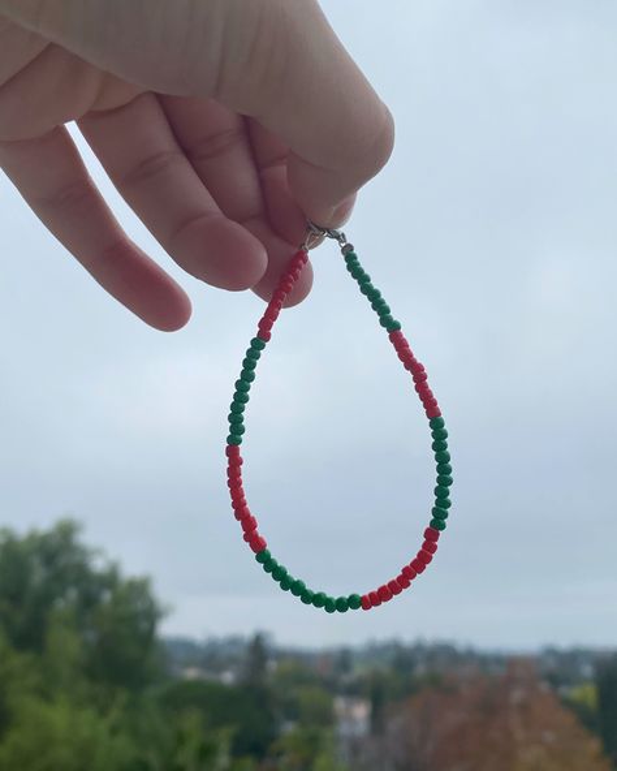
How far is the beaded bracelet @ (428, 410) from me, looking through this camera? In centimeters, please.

30.9 cm

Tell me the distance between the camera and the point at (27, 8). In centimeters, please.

24.3 cm

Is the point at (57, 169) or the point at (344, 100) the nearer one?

The point at (344, 100)

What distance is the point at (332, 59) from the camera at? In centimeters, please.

25.5 cm

